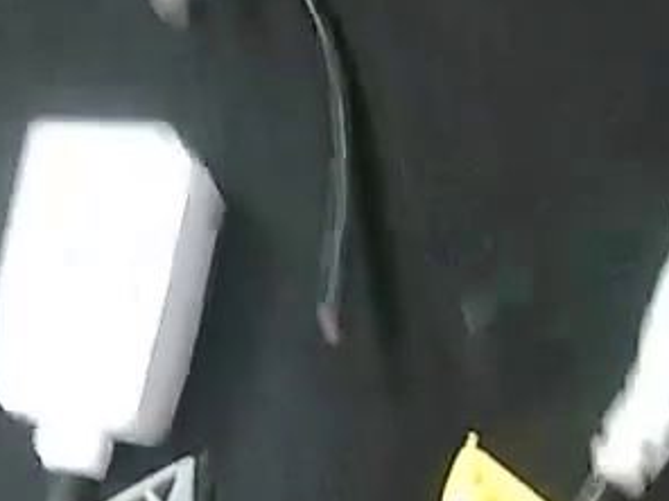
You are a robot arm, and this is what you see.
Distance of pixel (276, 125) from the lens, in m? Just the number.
0.196
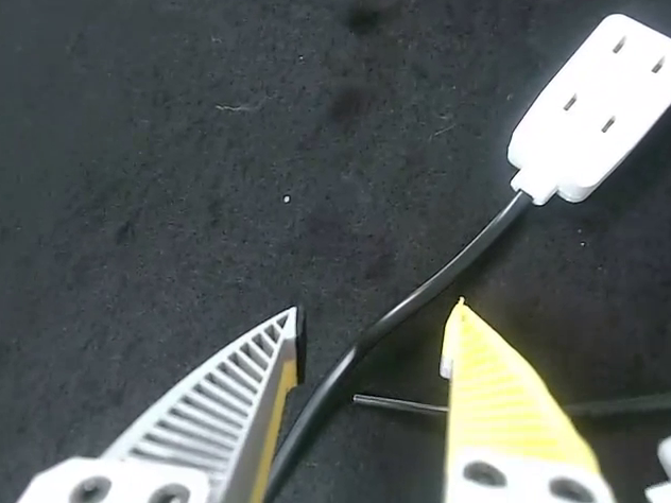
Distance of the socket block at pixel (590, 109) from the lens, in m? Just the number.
0.140
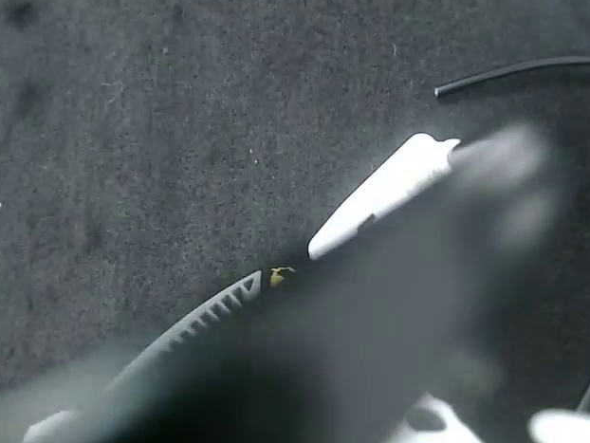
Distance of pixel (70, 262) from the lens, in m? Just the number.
0.152
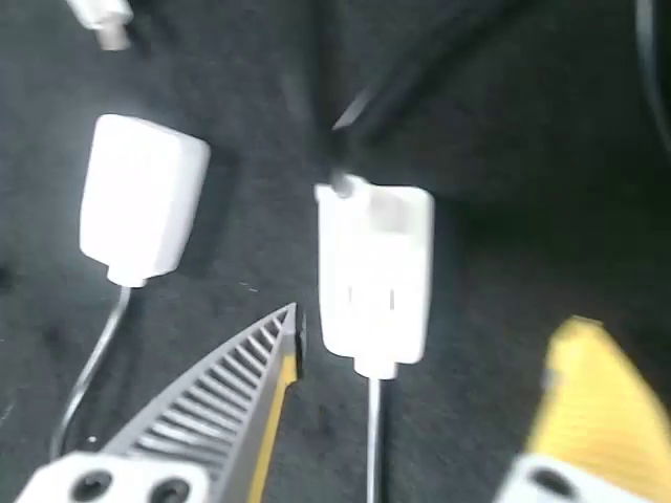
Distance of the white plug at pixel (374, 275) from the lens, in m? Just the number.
0.136
